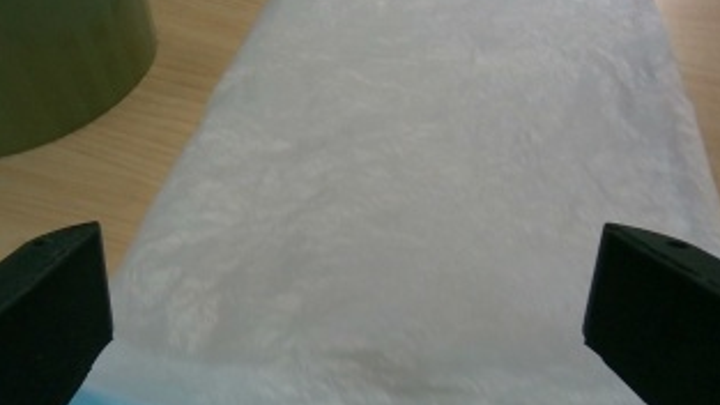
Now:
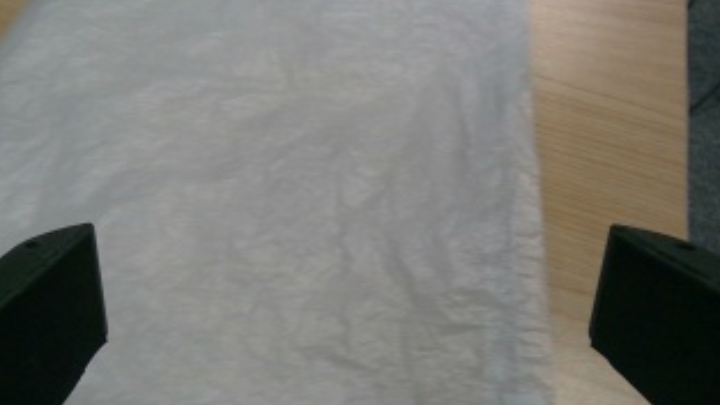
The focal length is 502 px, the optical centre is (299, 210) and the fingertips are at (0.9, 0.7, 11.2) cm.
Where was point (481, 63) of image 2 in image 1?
[628, 48]
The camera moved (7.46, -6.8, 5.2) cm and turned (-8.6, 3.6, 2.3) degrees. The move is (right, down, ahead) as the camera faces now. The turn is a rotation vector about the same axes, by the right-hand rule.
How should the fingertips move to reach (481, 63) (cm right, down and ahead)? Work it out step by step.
Same point in image 1: (628, 48)
Lens distortion: small
Corrected for the turn = (628, 48) rotated by (8.6, -3.6, -2.3) degrees = (595, -45)
Shift in x = 595 - 481 = 114 px
Pixels from centre = 595 - 299 = 296 px
Depth = (focal length · move right - pixels from centre · move ahead) / shift = (502 · 7.46 - 296 · 5.2) / 114 = (3744.92 - 1539.2) / 114 = 2205.72 / 114 = 19.3 cm
Right of the camera = (x - centre x) · depth / focal length = (481 - 299) · 19.3 / 502 = 7.0 cm
Down from the camera = (y - centre y) · depth / focal length = (63 - 210) · 19.3 / 502 = -5.7 cm
From the fingertips = (right, down, depth) - fingertips = (7.0, -5.7, 19.3) - (0.9, 0.7, 11.2) = (6.1, -6.4, 8.1) cm
Would the fingertips close on that exact spot? no
